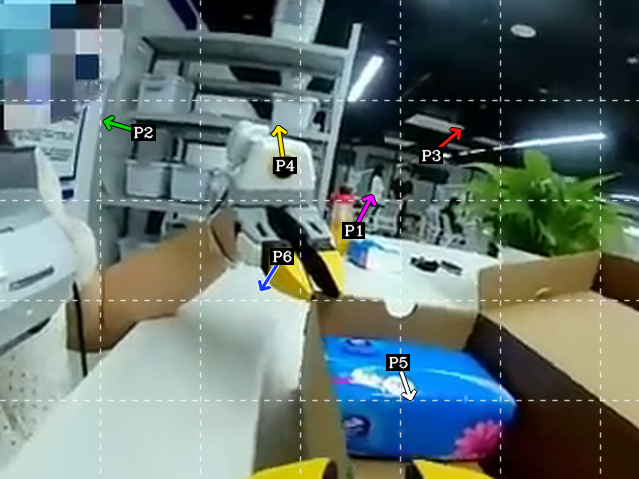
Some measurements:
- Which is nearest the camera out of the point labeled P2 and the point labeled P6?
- The point labeled P6
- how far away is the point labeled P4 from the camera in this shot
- 8.5ft
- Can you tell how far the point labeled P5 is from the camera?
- 0.8ft
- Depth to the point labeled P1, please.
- 17.9ft
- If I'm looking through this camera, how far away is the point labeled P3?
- 17.0ft
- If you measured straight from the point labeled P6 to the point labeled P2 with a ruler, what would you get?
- 7.2ft
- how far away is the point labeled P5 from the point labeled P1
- 17.4ft
